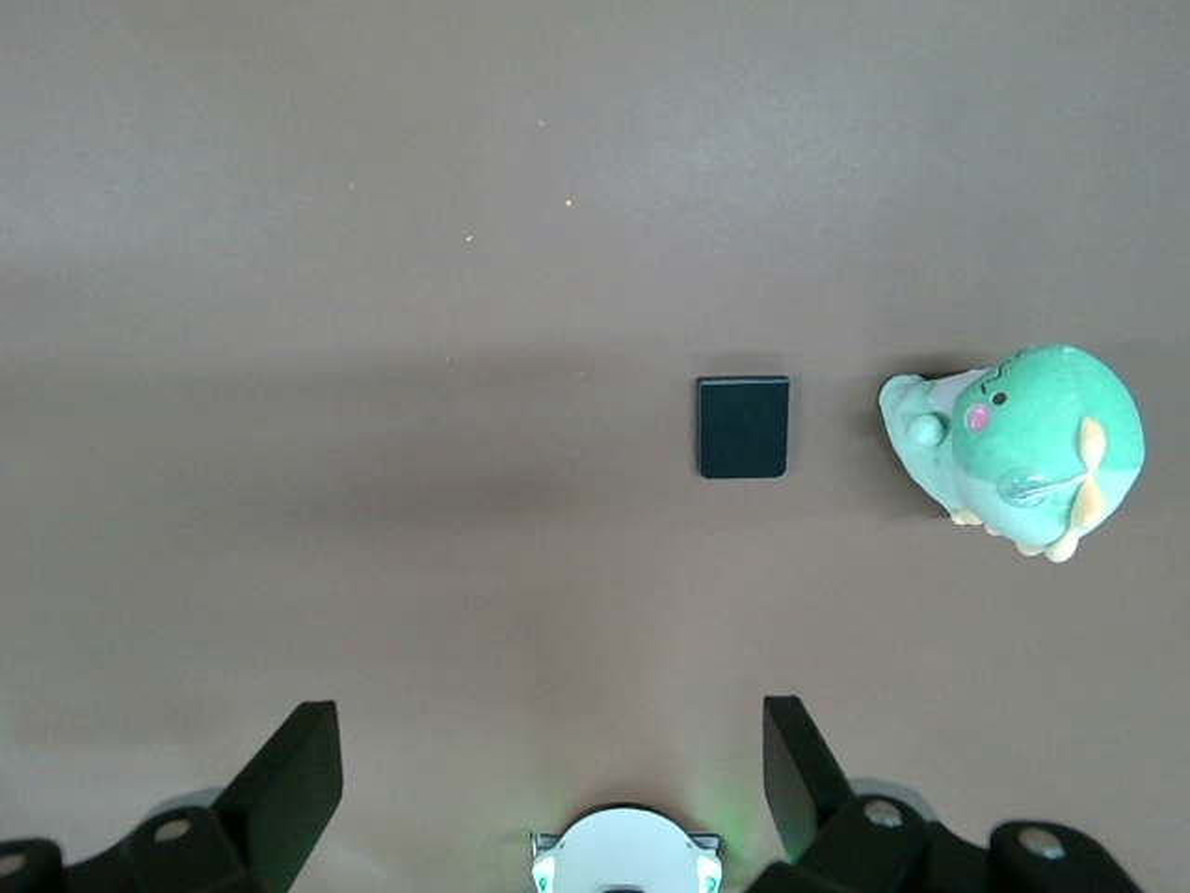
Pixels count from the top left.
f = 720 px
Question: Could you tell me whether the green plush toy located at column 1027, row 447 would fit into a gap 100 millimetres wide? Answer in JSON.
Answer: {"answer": false}

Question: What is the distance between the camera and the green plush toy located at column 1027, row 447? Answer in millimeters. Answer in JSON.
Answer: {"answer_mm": 417}

